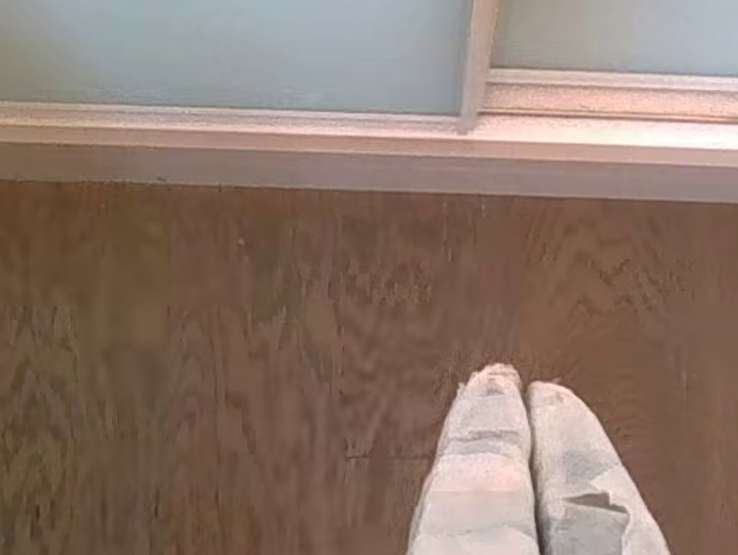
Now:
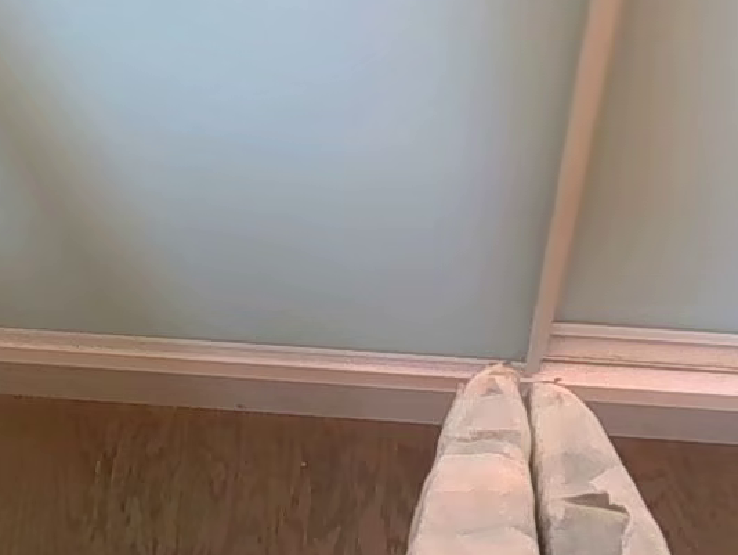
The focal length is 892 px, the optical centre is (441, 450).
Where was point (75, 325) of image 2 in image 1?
out of view
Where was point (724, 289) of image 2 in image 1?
[702, 22]
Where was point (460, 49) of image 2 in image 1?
out of view
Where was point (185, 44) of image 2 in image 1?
out of view
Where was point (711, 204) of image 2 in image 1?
out of view
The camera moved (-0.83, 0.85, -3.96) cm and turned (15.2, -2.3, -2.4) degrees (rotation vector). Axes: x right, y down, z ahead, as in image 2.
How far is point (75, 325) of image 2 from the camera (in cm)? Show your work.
Same point in image 1: out of view, so can't triangulate
Depth by eye ≈ 74.1 cm
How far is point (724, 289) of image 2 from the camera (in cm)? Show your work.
Same point in image 1: (702, 22)
Lens distortion: small
With the camera's turn undone = (702, 22) rotated by (-15.2, 2.3, 2.4) degrees = (730, 293)
Parallax in x = 730 - 724 = 6 px, too small to triangulate
Depth by eye ≈ 62.9 cm
